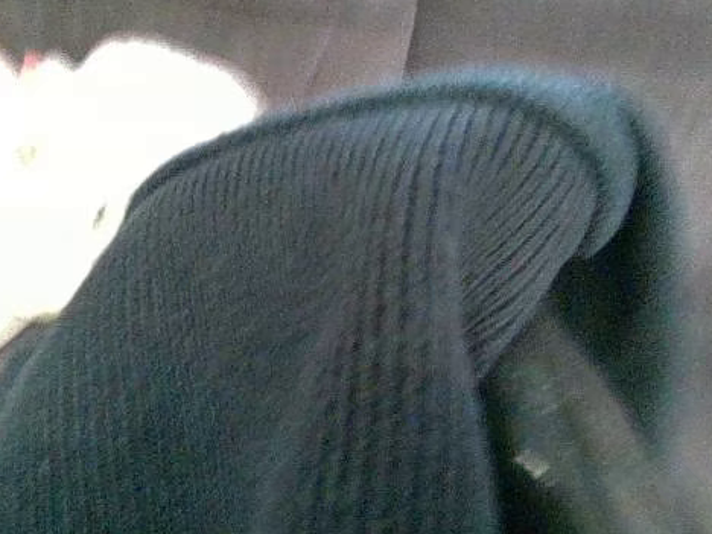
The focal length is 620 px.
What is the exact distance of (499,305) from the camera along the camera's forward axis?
0.06 m

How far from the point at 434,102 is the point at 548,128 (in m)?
0.01

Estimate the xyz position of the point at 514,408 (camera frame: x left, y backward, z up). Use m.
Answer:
(-0.015, -0.060, -0.014)

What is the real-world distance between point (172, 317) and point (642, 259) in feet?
0.20

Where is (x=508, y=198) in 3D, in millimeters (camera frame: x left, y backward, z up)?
(-16, -64, 7)

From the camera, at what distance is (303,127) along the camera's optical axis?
0.07 m

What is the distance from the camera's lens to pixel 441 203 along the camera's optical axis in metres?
0.06

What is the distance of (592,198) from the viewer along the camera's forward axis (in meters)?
0.07

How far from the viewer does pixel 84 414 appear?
6.6 centimetres

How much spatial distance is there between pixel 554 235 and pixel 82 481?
0.184 feet

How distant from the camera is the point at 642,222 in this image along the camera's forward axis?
0.08 metres

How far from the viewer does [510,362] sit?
0.205 feet

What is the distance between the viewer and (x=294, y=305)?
66mm

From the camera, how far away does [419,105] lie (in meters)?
0.07

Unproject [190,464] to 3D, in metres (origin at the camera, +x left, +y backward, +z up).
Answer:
(0.018, -0.067, -0.022)

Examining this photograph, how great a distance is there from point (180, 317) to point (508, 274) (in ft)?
0.12

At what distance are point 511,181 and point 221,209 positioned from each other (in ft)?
0.11
